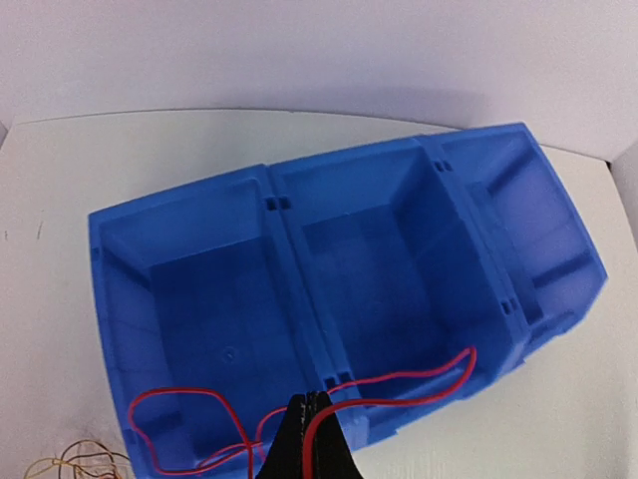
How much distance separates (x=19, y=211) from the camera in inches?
13.40

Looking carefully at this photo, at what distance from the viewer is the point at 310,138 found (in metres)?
0.422

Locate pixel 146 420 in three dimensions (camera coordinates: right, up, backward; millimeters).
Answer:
(-119, -135, -202)

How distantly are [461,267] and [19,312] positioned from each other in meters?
0.482

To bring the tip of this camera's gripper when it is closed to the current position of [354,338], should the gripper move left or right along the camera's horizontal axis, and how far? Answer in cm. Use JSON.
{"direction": "right", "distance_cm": 4.5}

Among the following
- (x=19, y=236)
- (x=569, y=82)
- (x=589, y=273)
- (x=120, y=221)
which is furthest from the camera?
(x=569, y=82)

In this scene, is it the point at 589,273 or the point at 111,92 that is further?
the point at 111,92

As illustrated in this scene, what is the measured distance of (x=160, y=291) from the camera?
0.323 m

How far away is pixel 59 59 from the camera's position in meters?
0.311

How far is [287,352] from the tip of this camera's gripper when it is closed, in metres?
0.228

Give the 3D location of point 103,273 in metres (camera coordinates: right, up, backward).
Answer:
(-0.153, -0.030, -0.220)

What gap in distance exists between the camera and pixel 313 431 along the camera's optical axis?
7.3cm

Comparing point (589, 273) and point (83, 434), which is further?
point (589, 273)

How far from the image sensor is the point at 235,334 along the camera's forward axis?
31.5 centimetres

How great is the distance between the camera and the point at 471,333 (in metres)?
0.284

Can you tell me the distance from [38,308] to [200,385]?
8.52 inches

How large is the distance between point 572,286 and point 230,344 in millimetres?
377

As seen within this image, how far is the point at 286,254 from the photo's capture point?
0.236 meters

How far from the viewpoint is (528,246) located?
363 millimetres

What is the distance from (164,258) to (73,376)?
16.8 cm

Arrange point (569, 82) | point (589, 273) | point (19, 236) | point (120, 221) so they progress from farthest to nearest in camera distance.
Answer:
point (569, 82), point (19, 236), point (589, 273), point (120, 221)

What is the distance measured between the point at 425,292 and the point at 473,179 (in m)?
0.169

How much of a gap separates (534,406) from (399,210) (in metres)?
0.295

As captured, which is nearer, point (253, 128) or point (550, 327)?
point (550, 327)

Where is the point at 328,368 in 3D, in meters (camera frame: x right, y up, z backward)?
(0.012, -0.087, -0.208)

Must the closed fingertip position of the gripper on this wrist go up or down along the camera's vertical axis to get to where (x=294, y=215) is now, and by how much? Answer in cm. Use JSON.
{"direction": "up", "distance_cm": 6.7}

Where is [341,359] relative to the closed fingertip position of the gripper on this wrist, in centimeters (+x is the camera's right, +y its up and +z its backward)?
(2.1, -3.0, -12.0)
